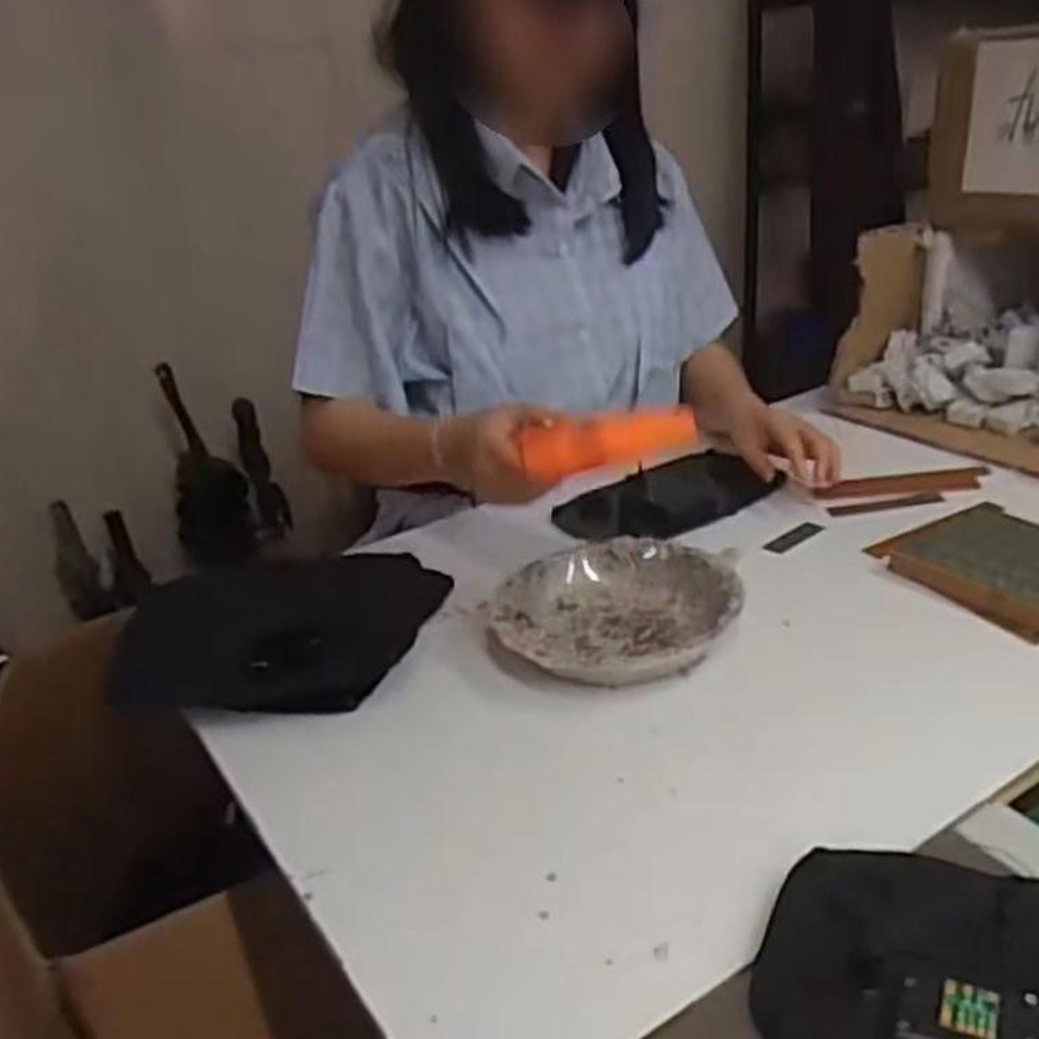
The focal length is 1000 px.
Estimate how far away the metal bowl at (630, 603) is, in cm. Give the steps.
Edge pixels: (487, 629), (745, 596)
True size ≈ 20.6 cm
Size in the image = sqrt((745 - 487)^2 + (629 - 596)^2) = 260 px
Distance = focal length * true size / size in the image = 1000 * 20.6 / 260 = 79.2 cm
